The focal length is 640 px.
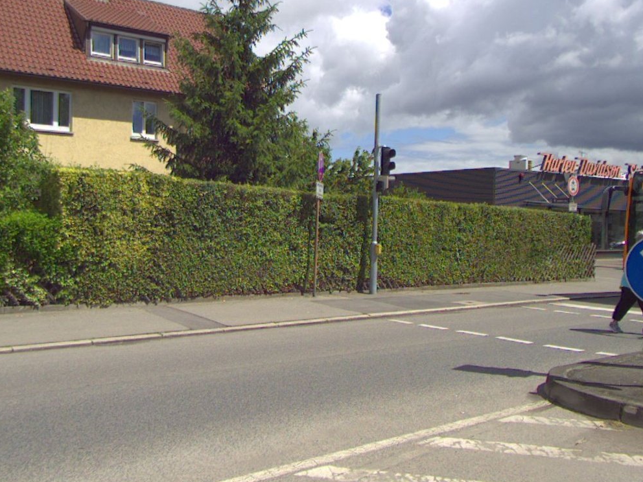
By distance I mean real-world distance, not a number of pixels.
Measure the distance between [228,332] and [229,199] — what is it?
11.8 feet

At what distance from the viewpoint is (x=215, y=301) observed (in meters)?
11.3

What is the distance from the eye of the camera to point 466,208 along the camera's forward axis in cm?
1684

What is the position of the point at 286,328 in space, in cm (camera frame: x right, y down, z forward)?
(-51, 121, 921)

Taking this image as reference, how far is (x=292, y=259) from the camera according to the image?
13078 mm

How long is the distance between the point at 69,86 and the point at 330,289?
46.9 ft

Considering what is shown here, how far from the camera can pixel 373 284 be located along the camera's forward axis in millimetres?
14765

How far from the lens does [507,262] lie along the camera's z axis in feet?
59.8

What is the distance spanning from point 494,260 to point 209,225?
9092 millimetres

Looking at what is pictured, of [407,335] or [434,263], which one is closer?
[407,335]

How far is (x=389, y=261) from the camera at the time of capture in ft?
49.4

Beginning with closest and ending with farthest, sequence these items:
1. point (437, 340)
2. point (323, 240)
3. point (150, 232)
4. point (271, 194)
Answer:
point (437, 340), point (150, 232), point (271, 194), point (323, 240)

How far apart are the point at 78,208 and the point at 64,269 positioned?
3.20 ft

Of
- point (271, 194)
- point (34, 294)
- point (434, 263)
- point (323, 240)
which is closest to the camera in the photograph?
point (34, 294)

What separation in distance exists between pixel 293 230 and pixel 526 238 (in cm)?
841

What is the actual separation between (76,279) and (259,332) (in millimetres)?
3384

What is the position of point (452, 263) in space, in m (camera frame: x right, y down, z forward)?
(3.22, 0.53, 16.60)

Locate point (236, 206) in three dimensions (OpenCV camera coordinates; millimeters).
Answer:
(-1631, -641, 12084)

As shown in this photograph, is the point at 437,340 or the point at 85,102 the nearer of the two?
the point at 437,340

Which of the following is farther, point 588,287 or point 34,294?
point 588,287

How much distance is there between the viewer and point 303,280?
13315 millimetres

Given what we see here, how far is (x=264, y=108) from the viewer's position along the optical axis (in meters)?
14.8

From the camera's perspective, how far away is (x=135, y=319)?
9170 mm
